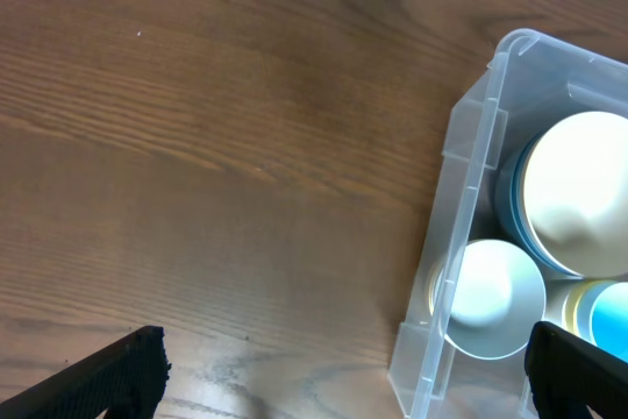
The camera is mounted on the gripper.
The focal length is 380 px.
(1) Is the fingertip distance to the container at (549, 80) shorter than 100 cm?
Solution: Yes
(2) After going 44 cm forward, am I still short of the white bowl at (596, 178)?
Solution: No
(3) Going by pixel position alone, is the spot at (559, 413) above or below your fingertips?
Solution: In the camera image, the spot at (559, 413) is below the fingertips.
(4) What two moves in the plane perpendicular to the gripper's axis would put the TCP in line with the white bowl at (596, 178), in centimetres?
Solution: The in-plane displacement from the gripper axis to the white bowl at (596, 178) amounts to 28.9 cm right and 8.0 cm down.
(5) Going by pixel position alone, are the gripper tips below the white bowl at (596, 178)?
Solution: Yes.
